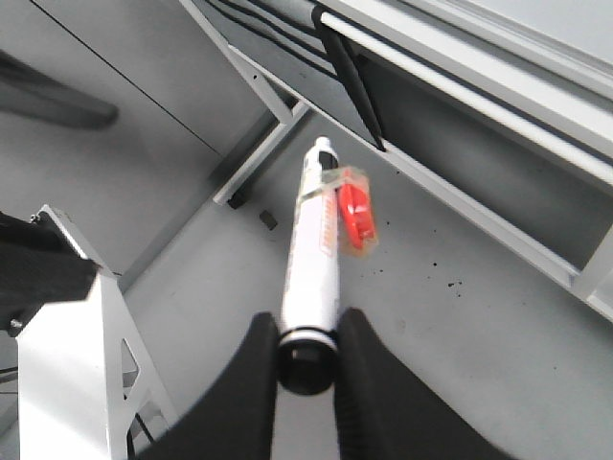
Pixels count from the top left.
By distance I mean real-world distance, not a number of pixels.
Could you work out the distance between the spot at pixel (599, 99) and the spot at pixel (221, 194)? Don't use digits.
Forty-one inches.
Depth check: which is nearer the camera, the spot at pixel (210, 162) or the spot at pixel (599, 99)?
The spot at pixel (599, 99).
How far are the spot at pixel (210, 162) and the spot at pixel (79, 124) from each other? Don't use digits.
Forty-one inches.
Let me know how far beyond the spot at pixel (109, 397) the spot at pixel (221, 194) sits along the viewing direction. Don't use digits.
Thirty-one inches.
